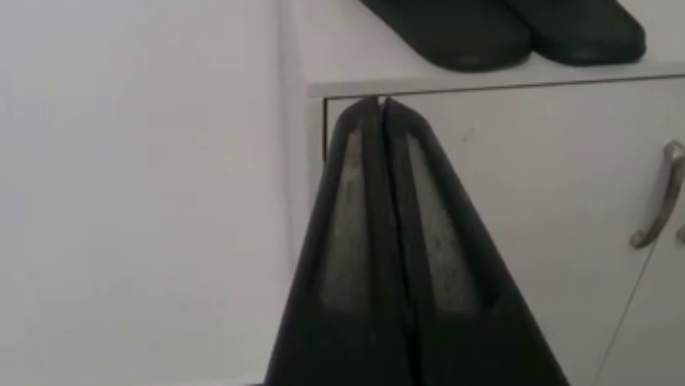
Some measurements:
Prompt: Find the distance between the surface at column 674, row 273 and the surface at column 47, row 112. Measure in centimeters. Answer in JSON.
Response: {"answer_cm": 47.0}

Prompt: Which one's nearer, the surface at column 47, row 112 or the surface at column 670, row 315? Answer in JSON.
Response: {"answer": "surface at column 670, row 315"}

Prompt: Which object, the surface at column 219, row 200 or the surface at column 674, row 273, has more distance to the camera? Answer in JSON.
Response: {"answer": "surface at column 219, row 200"}

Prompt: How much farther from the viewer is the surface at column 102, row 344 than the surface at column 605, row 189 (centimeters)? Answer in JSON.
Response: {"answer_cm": 34.4}

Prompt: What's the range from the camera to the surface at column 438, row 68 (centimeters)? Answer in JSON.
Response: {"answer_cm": 26.8}

